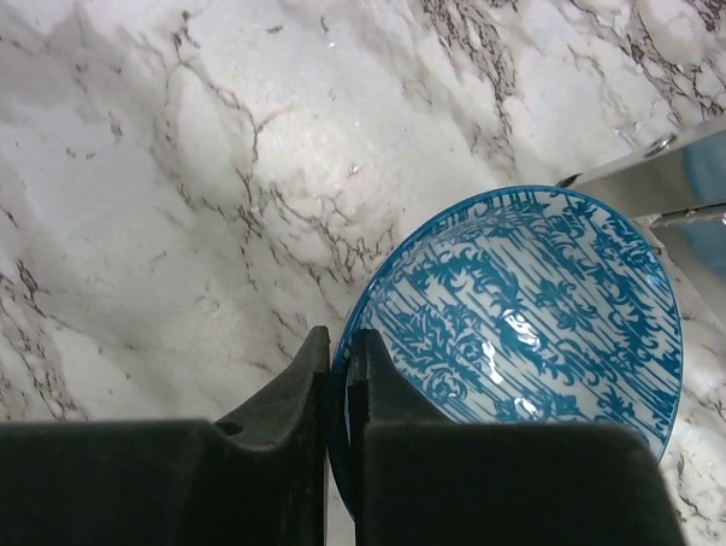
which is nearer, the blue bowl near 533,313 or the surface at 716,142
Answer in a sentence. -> Between the blue bowl near 533,313 and the surface at 716,142, the one more in the foreground is the surface at 716,142.
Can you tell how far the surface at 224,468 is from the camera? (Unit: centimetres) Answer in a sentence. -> The distance from the camera to the surface at 224,468 is 3.6 centimetres.
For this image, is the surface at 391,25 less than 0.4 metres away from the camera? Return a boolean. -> true
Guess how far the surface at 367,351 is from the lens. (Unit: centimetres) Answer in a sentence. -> The surface at 367,351 appears at a camera distance of 11.8 centimetres.
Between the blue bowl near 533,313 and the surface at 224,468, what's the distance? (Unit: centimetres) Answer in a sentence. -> distance from the blue bowl near 533,313 to the surface at 224,468 is roughly 14.4 centimetres
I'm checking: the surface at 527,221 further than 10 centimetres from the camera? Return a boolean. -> true
